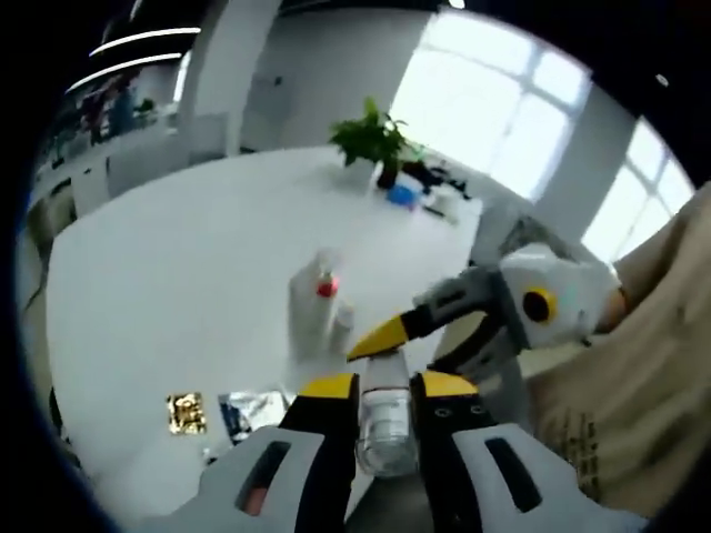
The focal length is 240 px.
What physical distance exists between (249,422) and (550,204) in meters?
2.543

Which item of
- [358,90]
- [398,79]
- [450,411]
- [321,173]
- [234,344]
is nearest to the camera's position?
[450,411]

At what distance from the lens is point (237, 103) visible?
1749 millimetres

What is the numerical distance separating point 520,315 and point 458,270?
0.587 meters

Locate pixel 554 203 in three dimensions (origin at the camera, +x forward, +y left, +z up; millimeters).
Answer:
(1731, -1715, 671)

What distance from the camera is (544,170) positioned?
64.40 inches

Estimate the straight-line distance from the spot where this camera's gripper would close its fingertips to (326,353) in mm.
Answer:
278

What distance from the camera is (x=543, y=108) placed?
1.329 metres

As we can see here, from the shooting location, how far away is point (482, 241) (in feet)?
7.416

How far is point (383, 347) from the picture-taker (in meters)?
0.159

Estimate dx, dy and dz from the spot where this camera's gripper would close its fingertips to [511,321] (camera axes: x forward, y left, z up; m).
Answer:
(0.038, -0.109, 0.012)

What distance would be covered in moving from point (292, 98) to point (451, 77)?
1811mm

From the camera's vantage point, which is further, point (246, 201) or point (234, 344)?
point (246, 201)

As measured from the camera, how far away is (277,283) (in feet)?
1.479

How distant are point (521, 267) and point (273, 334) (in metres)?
0.372

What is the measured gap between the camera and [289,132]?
2384 mm

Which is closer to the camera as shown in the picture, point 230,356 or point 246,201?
point 230,356

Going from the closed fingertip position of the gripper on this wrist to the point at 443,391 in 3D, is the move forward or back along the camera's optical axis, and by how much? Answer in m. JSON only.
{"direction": "back", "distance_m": 0.039}

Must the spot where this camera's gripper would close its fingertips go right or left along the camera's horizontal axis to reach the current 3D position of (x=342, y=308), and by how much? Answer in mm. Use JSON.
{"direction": "left", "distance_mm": 43}

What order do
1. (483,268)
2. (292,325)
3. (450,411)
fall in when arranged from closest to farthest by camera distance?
1. (450,411)
2. (483,268)
3. (292,325)

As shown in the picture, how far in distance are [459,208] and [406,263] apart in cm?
80.3

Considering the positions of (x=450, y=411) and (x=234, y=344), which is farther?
(x=234, y=344)

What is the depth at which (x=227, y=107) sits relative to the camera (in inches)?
65.67

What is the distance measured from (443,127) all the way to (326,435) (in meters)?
2.394

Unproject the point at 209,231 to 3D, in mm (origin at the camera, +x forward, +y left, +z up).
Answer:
(489, 433, 108)

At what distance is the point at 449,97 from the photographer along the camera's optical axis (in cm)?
167.2

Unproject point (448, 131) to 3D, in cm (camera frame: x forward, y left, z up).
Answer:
(187.1, -67.1, 134.0)
